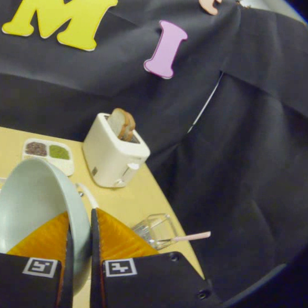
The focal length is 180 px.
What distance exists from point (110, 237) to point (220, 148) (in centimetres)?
91.0

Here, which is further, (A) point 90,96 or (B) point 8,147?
(A) point 90,96

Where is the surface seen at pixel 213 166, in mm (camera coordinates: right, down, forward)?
(334, 79, 936)

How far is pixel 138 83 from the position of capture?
72.5 centimetres

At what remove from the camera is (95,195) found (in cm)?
48.9

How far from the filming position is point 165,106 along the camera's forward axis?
888mm

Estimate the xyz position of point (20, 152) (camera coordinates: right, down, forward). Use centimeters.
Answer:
(-40.5, 0.1, 44.0)

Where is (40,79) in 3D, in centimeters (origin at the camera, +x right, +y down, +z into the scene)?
(-38.4, -30.8, 48.7)

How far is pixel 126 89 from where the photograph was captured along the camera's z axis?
0.714 metres

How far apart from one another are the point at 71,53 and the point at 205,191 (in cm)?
96.4

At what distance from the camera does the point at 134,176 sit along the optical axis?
2.201 ft

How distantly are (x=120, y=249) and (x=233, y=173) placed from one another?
87.2 cm

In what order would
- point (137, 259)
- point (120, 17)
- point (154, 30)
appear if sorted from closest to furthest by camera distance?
point (137, 259)
point (120, 17)
point (154, 30)

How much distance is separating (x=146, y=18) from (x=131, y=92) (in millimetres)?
398

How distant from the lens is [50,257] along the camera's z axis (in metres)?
0.069

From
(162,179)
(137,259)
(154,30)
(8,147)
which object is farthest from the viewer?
(162,179)

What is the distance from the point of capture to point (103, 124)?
20.28 inches

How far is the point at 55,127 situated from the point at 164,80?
560mm

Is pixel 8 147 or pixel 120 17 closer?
pixel 8 147

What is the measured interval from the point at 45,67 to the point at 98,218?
620 mm

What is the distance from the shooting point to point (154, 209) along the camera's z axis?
1.873 feet

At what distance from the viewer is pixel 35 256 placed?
0.066 meters

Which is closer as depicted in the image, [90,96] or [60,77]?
[60,77]
